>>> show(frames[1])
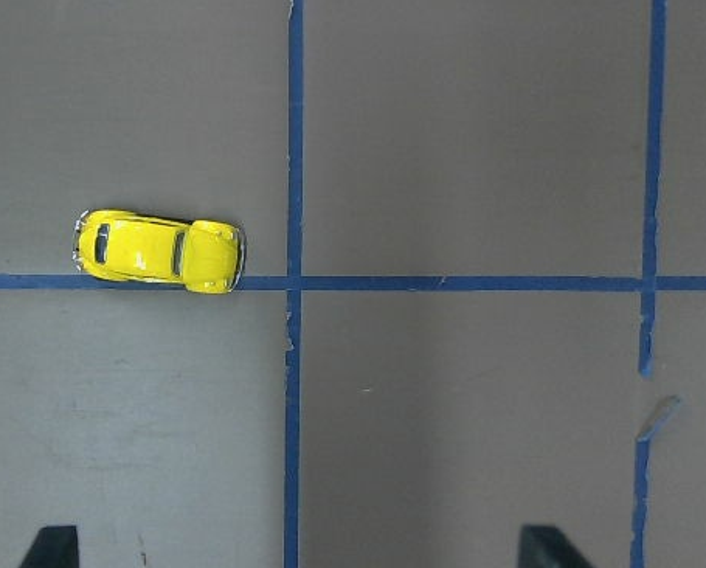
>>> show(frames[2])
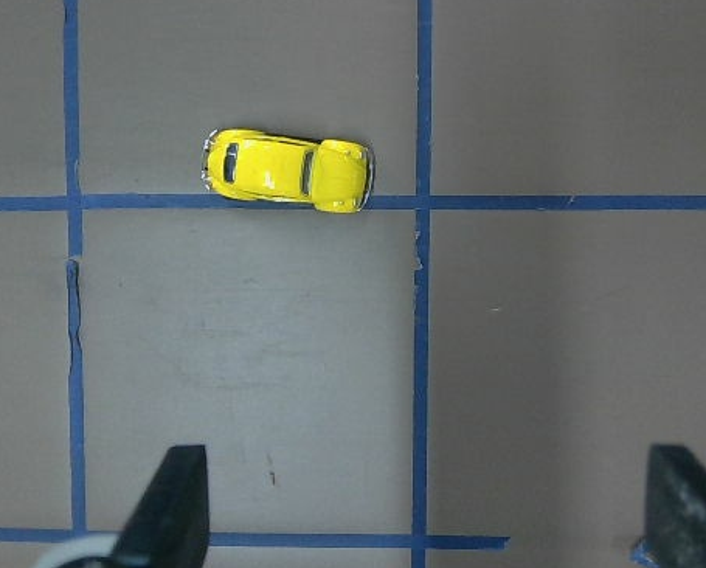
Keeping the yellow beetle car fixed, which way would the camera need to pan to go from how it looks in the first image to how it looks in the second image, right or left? left
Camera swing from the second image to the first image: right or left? right
